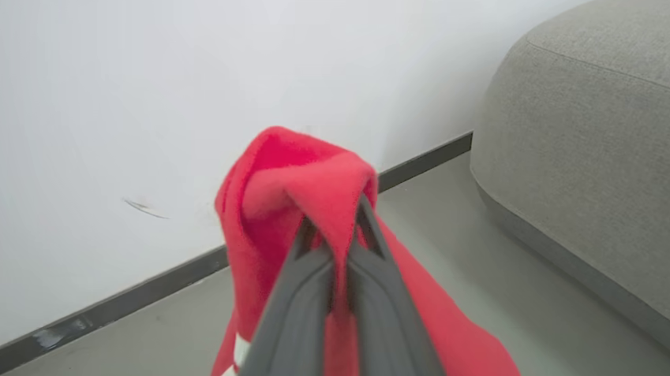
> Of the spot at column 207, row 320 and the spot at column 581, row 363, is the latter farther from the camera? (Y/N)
N
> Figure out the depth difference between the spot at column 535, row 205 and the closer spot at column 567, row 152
Roughly 7.5 cm
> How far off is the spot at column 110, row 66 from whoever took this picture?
Roughly 46.7 cm
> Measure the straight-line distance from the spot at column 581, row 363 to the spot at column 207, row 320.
Roughly 56.2 cm
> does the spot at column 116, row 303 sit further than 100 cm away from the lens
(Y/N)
N
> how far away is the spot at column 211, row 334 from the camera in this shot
Roughly 61.7 cm
